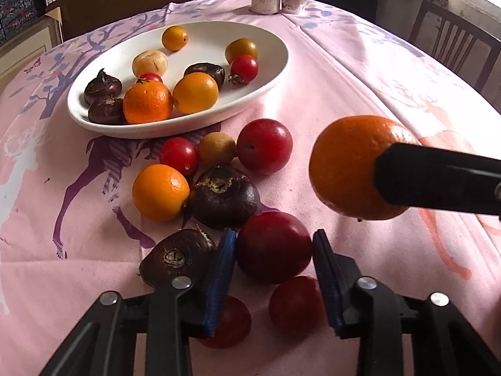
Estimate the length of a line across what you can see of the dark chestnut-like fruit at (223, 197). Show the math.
True size ~ 4.1 cm
Edges: (198, 220), (248, 176)
Size in pixels = sqrt((248 - 198)**2 + (220 - 176)**2) = 67 px
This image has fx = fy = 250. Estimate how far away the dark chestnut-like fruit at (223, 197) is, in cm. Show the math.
Depth = focal length * true size / size in pixels = 250 * 4.1 / 67 = 15.3 cm
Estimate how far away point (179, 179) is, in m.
0.14
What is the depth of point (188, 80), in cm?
18.7
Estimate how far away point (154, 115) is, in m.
0.18
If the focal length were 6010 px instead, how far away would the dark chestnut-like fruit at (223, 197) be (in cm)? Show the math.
Depth = focal length * true size / size in pixels = 6010 * 4.1 / 67 = 367.8 cm
